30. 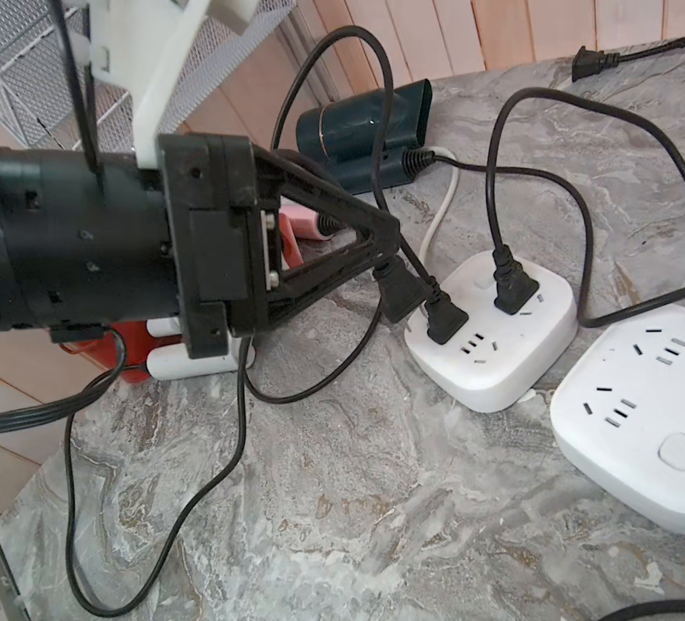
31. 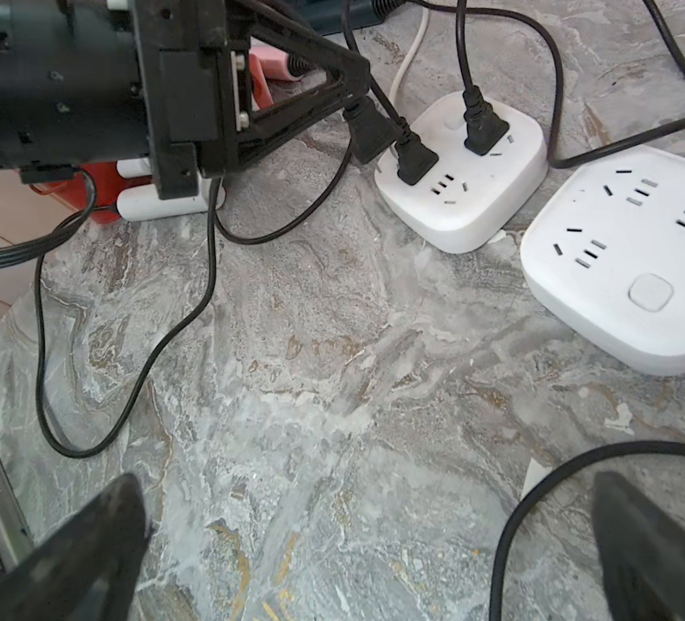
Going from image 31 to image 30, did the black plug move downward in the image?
yes
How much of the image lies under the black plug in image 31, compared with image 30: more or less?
more
